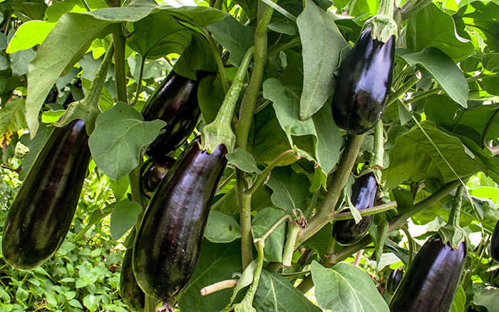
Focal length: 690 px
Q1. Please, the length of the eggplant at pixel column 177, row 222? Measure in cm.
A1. Best guess, 20.0 cm.

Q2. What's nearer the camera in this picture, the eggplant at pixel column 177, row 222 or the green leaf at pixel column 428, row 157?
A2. That's the eggplant.

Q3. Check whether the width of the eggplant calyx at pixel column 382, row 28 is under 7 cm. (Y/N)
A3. Y

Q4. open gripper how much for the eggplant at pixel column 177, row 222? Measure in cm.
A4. Best guess: 7.6 cm.

